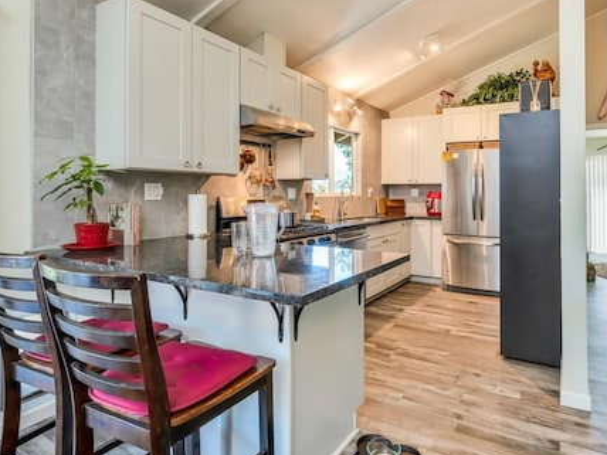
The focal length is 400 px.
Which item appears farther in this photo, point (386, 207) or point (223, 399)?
point (386, 207)

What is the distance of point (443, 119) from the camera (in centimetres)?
496

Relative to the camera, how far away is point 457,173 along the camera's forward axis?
448 centimetres

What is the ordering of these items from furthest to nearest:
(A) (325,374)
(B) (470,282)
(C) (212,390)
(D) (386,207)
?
(D) (386,207), (B) (470,282), (A) (325,374), (C) (212,390)

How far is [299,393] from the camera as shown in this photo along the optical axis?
159 centimetres

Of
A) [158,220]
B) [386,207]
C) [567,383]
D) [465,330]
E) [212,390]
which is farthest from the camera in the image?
[386,207]

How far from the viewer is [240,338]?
1.66m

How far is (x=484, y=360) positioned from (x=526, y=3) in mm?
3507

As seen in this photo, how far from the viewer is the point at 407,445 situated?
189cm

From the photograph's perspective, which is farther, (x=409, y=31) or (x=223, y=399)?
(x=409, y=31)

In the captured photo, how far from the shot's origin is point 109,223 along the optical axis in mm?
2459

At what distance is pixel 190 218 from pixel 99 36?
3.90 feet

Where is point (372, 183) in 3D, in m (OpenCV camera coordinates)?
(0.96, -0.61, 5.42)

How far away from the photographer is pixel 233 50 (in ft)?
9.37

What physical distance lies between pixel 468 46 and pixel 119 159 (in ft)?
13.2

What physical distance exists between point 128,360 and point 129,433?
0.26 metres

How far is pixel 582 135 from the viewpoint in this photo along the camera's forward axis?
6.59 feet

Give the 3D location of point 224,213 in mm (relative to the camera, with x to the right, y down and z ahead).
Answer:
(-610, -117, 3237)

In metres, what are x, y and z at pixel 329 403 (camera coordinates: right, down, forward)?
(0.12, 0.77, 1.79)

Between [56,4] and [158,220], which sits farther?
[158,220]

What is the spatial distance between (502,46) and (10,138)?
494cm

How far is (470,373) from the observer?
2.60 m

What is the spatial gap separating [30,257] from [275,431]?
1.04 metres
